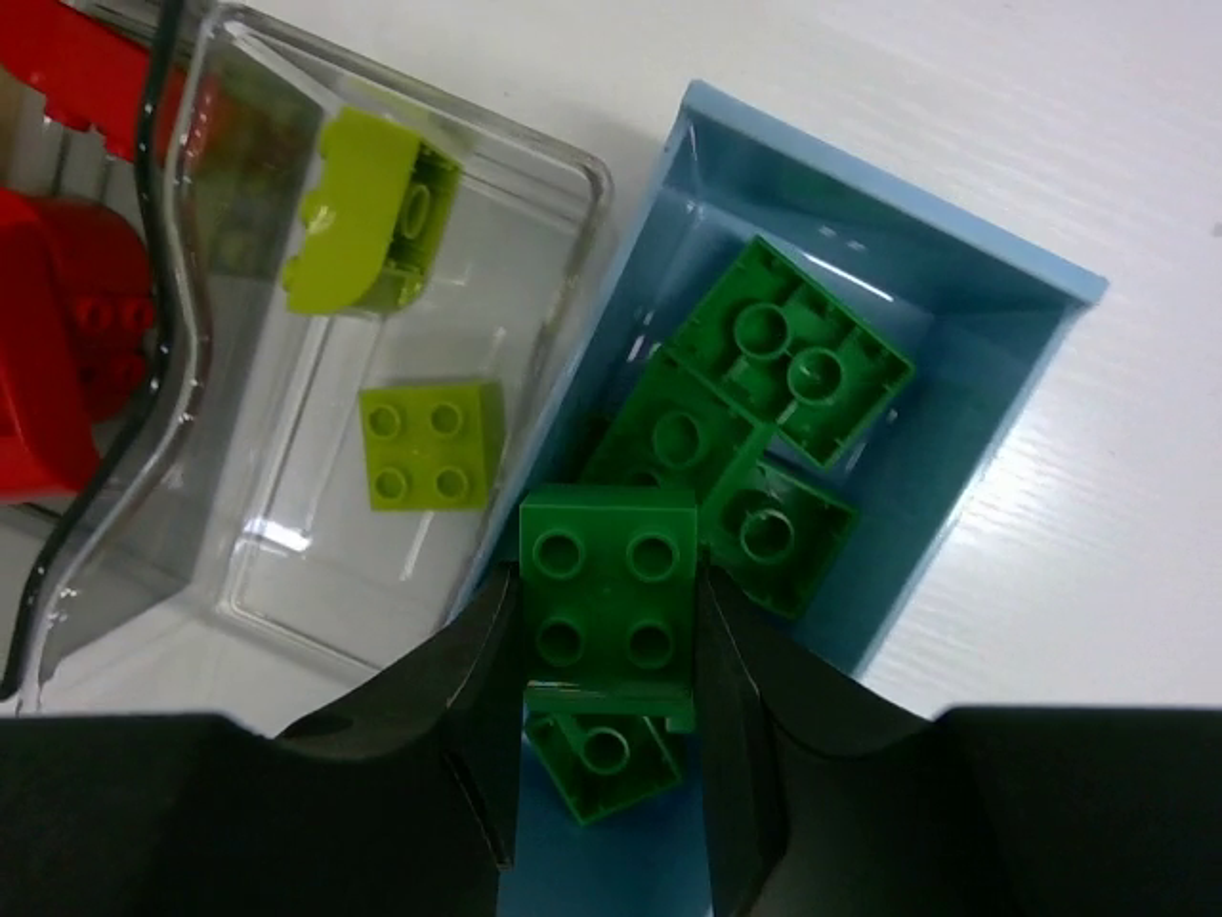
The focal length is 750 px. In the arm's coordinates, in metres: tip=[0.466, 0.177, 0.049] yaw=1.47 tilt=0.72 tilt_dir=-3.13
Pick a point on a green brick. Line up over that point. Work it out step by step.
Green brick: pixel (434, 438)
Going straight down, the gripper lands at: (610, 576)
Gap right in the picture ≈ -0.050 m
Gap up in the picture ≈ 0.023 m
Picture right, in the arm's axes = (cos(yaw), sin(yaw)) = (cos(1.47), sin(1.47)) = (0.101, 0.995)
Picture up, in the arm's axes = (-sin(yaw), cos(yaw)) = (-0.995, 0.101)
Move = gap right × picture right + gap up × picture up = -0.050 × (0.101, 0.995) + 0.023 × (-0.995, 0.101) = (-0.028, -0.047) m
Target = tip + move = (0.466, 0.177) + (-0.028, -0.047) = (0.438, 0.130) m
Length of the move = √((-0.028)² + (-0.047)²) = 0.055 m
Lined up before moving (within 0.02 m)? 0.055 ≥ 0.02, so no
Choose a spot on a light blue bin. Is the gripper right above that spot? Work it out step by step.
Light blue bin: pixel (978, 304)
Going straight down, the gripper lands at: (610, 576)
Gap right in the picture ≈ 0.074 m
Gap up in the picture ≈ 0.053 m
Picture right, in the arm's axes = (cos(yaw), sin(yaw)) = (cos(1.47), sin(1.47)) = (0.101, 0.995)
Picture up, in the arm's axes = (-sin(yaw), cos(yaw)) = (-0.995, 0.101)
Move = gap right × picture right + gap up × picture up = 0.074 × (0.101, 0.995) + 0.053 × (-0.995, 0.101) = (-0.045, 0.079) m
Target = tip + move = (0.466, 0.177) + (-0.045, 0.079) = (0.421, 0.256) m
Length of the move = √((-0.045)² + 0.079²) = 0.091 m
Lined up (within 0.02 m)? 0.091 ≥ 0.02, so no
